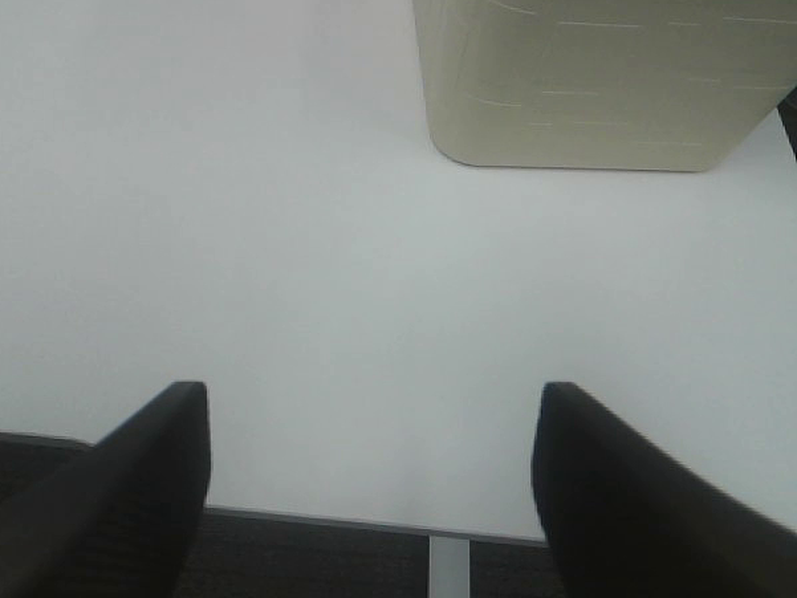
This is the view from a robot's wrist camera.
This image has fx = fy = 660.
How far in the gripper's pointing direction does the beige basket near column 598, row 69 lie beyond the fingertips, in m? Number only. 0.25
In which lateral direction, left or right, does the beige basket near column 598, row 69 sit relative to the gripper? right
